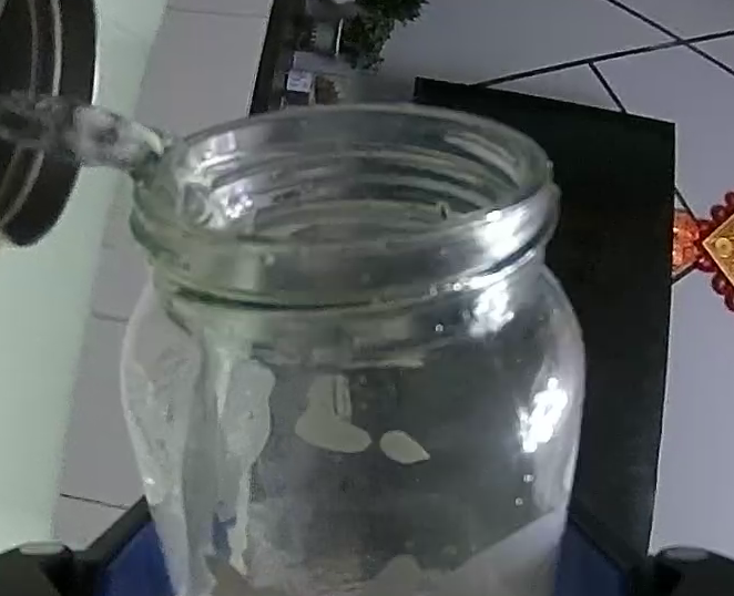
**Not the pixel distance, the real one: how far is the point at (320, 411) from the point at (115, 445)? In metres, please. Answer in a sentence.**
The direct distance between the point at (320, 411) and the point at (115, 445) works out to 1.51 meters.

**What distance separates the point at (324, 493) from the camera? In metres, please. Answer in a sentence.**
The point at (324, 493) has a depth from the camera of 0.09 meters.

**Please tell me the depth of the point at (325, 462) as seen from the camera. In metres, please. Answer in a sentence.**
The camera is separated from the point at (325, 462) by 0.09 meters.

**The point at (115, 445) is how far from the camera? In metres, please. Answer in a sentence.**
The point at (115, 445) has a depth from the camera of 1.50 meters.

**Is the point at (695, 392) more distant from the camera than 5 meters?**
no

